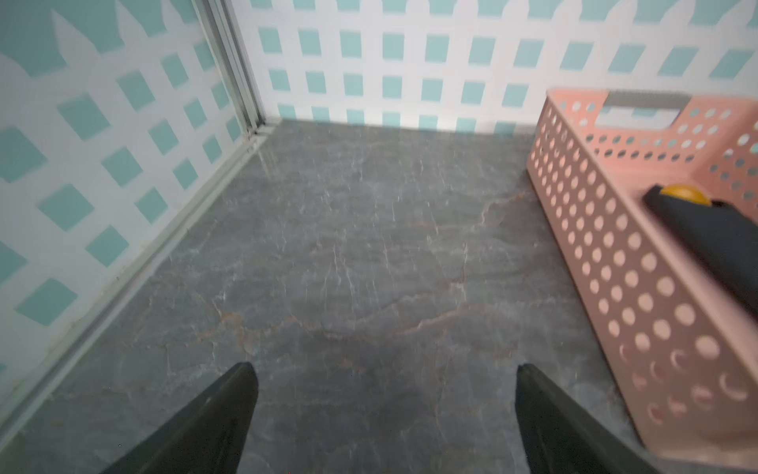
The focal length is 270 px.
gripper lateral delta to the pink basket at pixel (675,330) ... right 6 in
